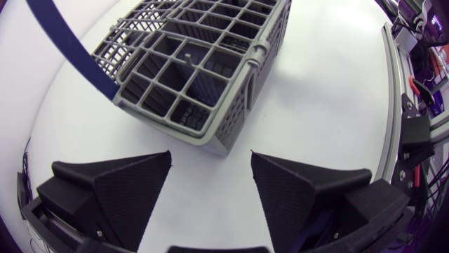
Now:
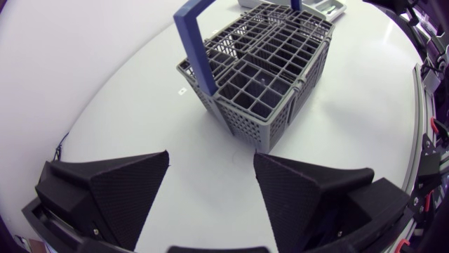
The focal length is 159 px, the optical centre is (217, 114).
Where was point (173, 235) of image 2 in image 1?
hidden
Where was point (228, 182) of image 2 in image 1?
hidden
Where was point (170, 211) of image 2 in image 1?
hidden
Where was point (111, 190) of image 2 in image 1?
on the gripper
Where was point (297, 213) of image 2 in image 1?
on the gripper
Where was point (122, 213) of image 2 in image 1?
on the gripper
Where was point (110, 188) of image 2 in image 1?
on the gripper
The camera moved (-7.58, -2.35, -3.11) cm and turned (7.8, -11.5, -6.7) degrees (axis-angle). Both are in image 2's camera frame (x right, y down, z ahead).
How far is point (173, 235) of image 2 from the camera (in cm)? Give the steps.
Same point in image 1: hidden, so can't triangulate
Depth by eye ≈ 20.2 cm
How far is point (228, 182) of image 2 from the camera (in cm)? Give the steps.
Same point in image 1: hidden, so can't triangulate
Depth by eye ≈ 22.8 cm
